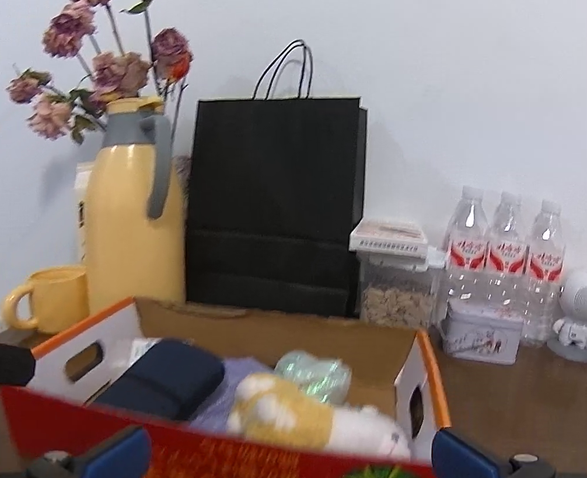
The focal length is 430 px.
Is it the point at (581, 291) or the point at (295, 326) that's closer to the camera?
the point at (295, 326)
Report the depth value at the point at (367, 149).
67.4 centimeters
Could you work out the distance between the point at (581, 291) and the point at (281, 349)?
45.3 centimeters
depth of the point at (127, 76)
55.0 centimeters
What distance is there between the point at (218, 444) and the point at (295, 326)?
22.5 centimeters
The point at (218, 444) — depth?
22.5 centimeters
how much farther is the point at (311, 165) compared to the point at (281, 349)
13.6 centimeters
How far is it from the point at (127, 76) over to the point at (311, 165)?
28.8 centimeters
